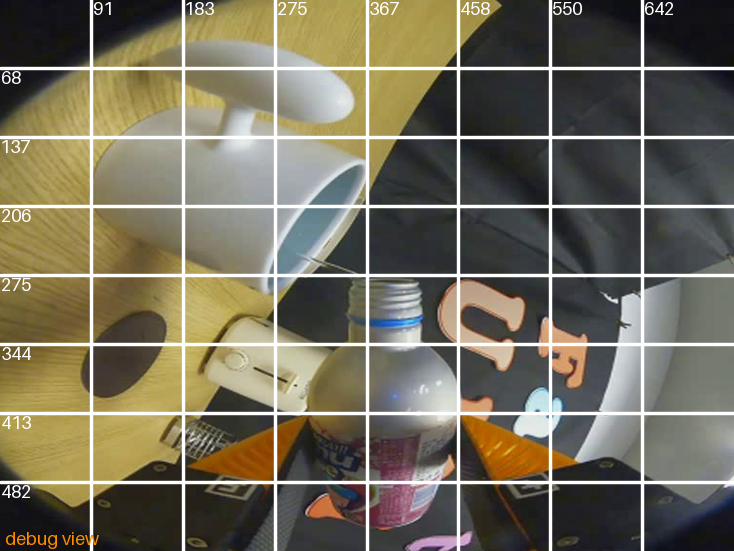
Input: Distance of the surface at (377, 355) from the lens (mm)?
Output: 110 millimetres
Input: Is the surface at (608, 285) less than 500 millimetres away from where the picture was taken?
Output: no
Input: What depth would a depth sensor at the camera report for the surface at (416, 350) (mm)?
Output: 114 millimetres
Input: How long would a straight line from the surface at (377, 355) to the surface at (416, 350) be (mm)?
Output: 16 millimetres
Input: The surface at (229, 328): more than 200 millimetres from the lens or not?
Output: yes
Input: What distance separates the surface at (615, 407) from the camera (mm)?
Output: 1272 millimetres
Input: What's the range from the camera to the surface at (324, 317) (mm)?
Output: 832 millimetres
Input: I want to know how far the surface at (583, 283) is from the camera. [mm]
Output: 1097 millimetres
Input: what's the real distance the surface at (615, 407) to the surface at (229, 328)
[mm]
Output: 2027 millimetres
